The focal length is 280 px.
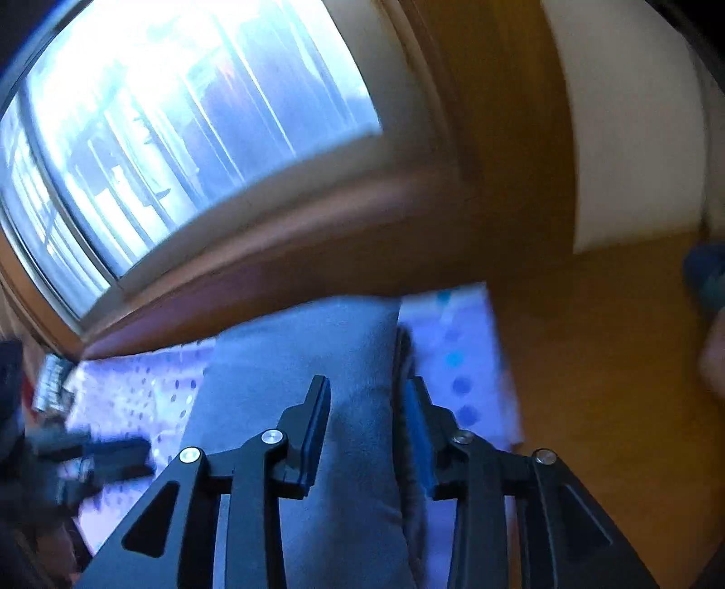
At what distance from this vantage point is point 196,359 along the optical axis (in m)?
0.34

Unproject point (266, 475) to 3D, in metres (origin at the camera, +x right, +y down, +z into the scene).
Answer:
(-0.025, 0.043, 0.058)

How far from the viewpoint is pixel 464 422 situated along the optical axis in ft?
0.56

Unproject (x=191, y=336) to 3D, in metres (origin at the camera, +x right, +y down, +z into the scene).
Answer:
(-0.323, 0.055, 0.448)

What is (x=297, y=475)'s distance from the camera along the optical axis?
2.48 inches

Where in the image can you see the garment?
(316, 362)

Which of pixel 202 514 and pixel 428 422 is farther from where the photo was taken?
pixel 428 422

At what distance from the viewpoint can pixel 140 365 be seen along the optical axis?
417mm

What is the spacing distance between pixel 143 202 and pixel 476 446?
0.66 m

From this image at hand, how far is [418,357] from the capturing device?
0.22 metres

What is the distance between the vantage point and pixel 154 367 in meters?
0.38

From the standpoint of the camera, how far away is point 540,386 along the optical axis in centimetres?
17.3

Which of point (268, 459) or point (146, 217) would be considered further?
point (146, 217)

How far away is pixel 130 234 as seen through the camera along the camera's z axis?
0.45 metres

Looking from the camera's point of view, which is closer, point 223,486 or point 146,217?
point 223,486

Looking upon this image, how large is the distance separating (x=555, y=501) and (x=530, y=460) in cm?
1.9

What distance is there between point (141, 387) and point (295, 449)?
0.49m
